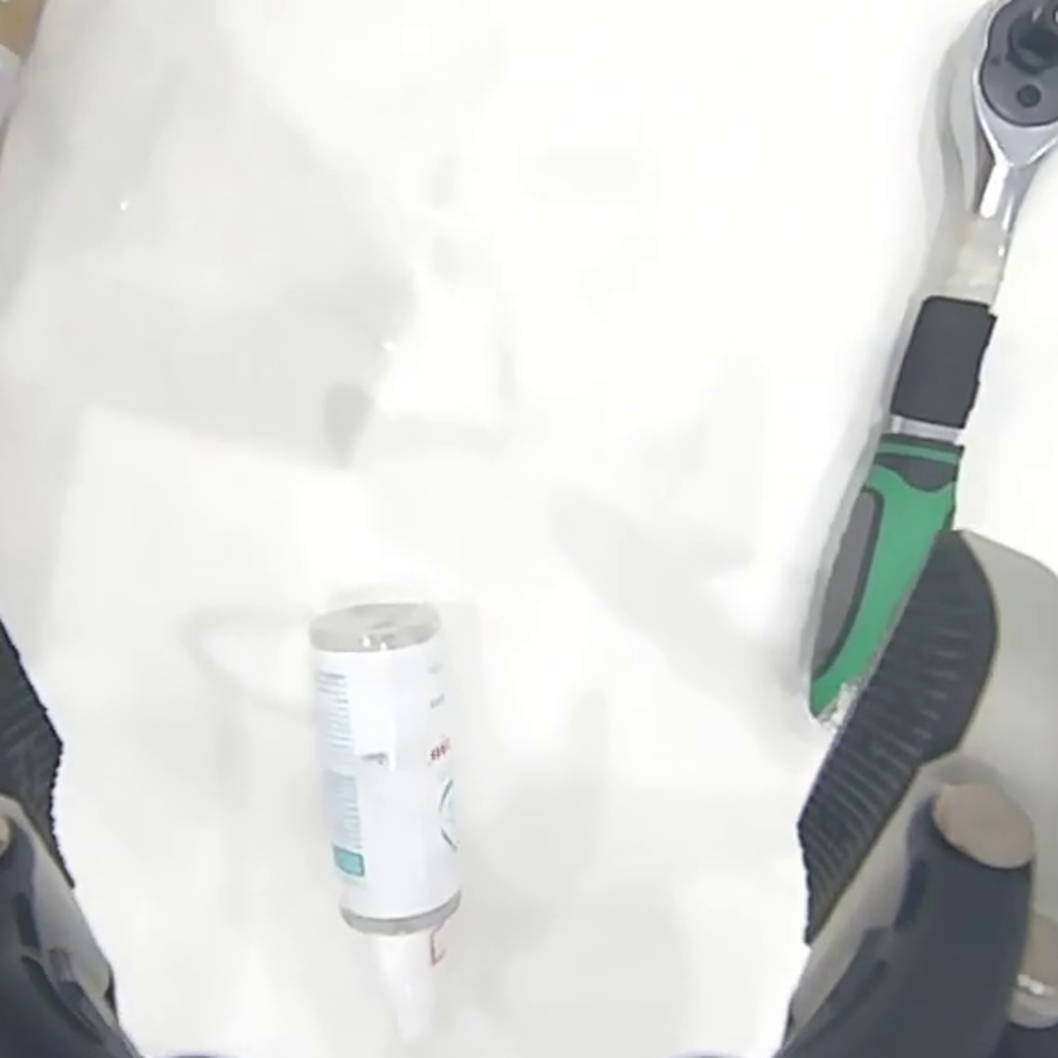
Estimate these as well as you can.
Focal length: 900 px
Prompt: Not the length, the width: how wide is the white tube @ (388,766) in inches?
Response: 1.5 inches

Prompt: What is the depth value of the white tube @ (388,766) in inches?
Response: 10.5 inches

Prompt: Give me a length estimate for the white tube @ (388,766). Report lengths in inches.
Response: 5.5 inches

